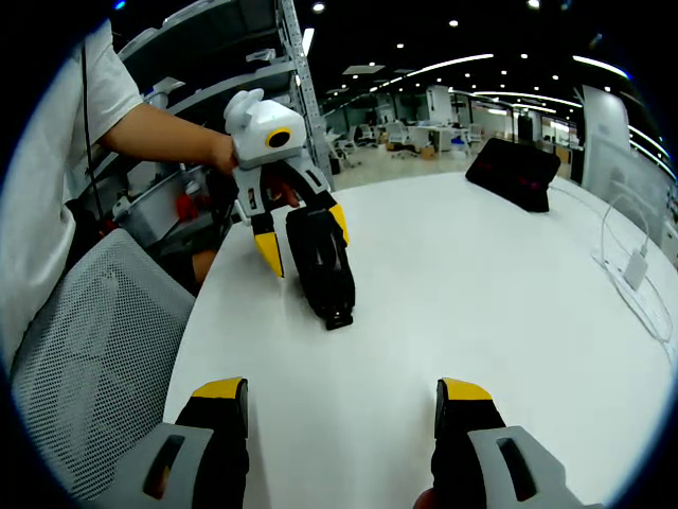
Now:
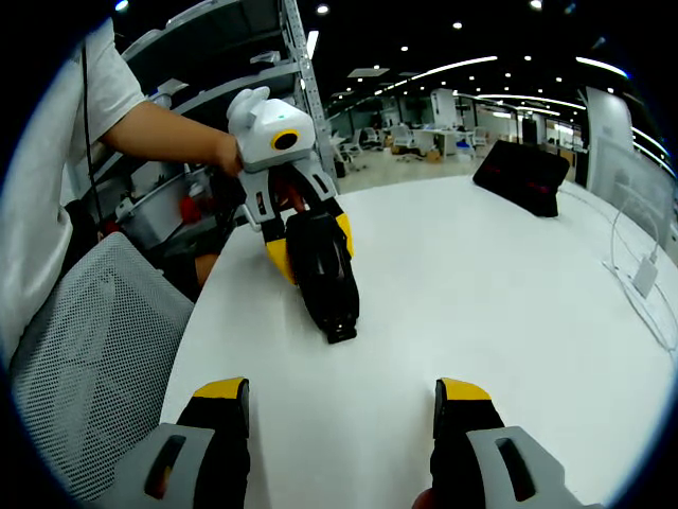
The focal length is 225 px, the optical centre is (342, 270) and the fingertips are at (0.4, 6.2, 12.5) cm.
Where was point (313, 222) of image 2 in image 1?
[310, 217]
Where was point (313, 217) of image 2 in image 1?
[310, 213]
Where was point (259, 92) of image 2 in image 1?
[254, 94]
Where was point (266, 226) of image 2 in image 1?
[256, 220]
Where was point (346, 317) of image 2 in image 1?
[343, 306]
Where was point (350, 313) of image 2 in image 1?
[346, 302]
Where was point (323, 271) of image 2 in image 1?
[322, 262]
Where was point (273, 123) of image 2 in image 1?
[268, 122]
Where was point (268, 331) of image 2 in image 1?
[267, 328]
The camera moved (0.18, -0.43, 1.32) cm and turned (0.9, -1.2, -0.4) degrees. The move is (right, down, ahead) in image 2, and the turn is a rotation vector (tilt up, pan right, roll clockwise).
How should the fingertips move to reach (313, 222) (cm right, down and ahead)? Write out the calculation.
Same point in image 1: (310, 217)
Lens distortion: small
Corrected for the turn = (310, 217) rotated by (-0.9, 1.2, 0.4) degrees = (315, 221)
Parallax in x = 315 - 313 = 2 px, too small to triangulate
Depth ≈ 17.5 cm
Right of the camera = (x - centre x) · depth / focal length = (313 - 342) · 17.5 / 225 = -2.3 cm
Down from the camera = (y - centre y) · depth / focal length = (222 - 270) · 17.5 / 225 = -3.7 cm
From the fingertips = (right, down, depth) - fingertips = (-2.3, -3.7, 17.5) - (0.4, 6.2, 12.5) = (-2.7, -9.9, 5.0) cm
Between the fingers? no
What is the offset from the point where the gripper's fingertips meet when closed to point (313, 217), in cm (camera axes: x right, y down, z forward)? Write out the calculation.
Same point in image 1: (310, 213)
Lens distortion: small
Corrected for the turn = (310, 213) rotated by (-0.9, 1.2, 0.4) degrees = (315, 217)
Parallax in x = 315 - 313 = 2 px, too small to triangulate
Depth ≈ 17.7 cm
Right of the camera = (x - centre x) · depth / focal length = (313 - 342) · 17.7 / 225 = -2.3 cm
Down from the camera = (y - centre y) · depth / focal length = (217 - 270) · 17.7 / 225 = -4.2 cm
From the fingertips = (right, down, depth) - fingertips = (-2.3, -4.2, 17.7) - (0.4, 6.2, 12.5) = (-2.7, -10.4, 5.2) cm
Between the fingers? no
